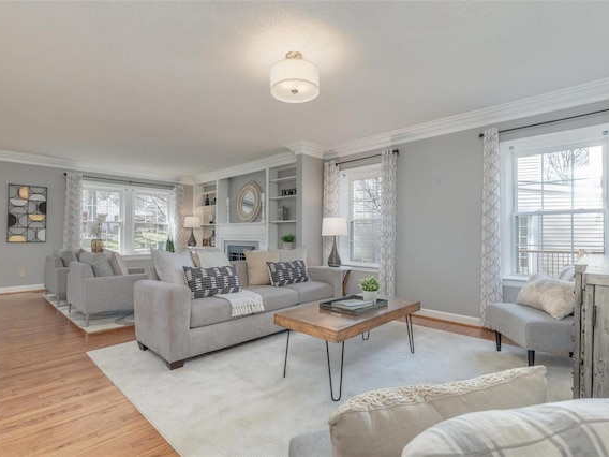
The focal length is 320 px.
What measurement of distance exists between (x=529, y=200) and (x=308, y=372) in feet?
10.4

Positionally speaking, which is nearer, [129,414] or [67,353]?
[129,414]

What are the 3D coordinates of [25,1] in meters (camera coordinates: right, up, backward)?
(-1.76, 1.43, -2.07)

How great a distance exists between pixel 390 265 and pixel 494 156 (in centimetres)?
189

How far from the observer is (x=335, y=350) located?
3.01 metres

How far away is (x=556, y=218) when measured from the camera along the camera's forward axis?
347 centimetres

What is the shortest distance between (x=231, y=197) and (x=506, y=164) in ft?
18.0

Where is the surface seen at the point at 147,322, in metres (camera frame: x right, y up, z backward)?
(-1.38, -0.83, -2.87)

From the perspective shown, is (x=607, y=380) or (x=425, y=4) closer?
(x=607, y=380)

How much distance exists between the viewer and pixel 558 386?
7.55ft

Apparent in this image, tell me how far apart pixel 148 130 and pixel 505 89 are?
4.45 m

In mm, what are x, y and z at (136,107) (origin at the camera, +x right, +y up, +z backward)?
(-1939, 1396, -3783)

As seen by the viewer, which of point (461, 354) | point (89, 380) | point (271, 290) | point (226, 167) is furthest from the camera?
point (226, 167)

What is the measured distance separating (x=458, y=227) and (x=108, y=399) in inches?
154

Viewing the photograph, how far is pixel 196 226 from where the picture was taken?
7.72 meters

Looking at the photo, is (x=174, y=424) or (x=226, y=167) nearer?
(x=174, y=424)

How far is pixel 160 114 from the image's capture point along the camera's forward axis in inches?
157

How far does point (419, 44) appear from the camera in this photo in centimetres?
245

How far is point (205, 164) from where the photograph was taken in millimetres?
6783

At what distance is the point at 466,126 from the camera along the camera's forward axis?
3976mm

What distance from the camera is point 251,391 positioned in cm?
226

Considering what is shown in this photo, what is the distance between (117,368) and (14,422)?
29.1 inches

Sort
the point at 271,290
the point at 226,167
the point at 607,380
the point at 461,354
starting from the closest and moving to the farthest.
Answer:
the point at 607,380
the point at 461,354
the point at 271,290
the point at 226,167
